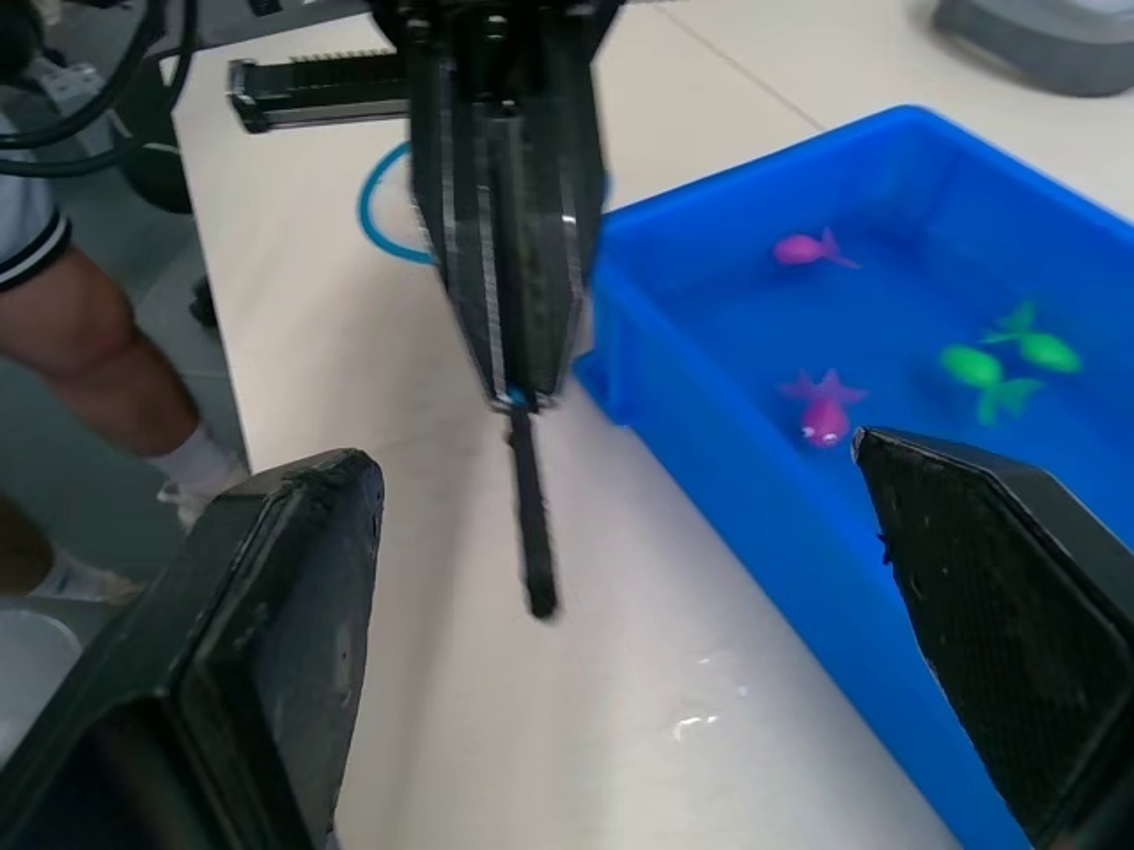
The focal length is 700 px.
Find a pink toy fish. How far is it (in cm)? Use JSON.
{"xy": [824, 417], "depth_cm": 28.5}
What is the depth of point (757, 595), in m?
0.264
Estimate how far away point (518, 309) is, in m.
0.112
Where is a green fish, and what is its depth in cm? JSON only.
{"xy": [975, 367], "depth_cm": 29.2}
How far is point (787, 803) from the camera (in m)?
0.221
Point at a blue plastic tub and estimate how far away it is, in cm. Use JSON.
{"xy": [959, 234], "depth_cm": 33.0}
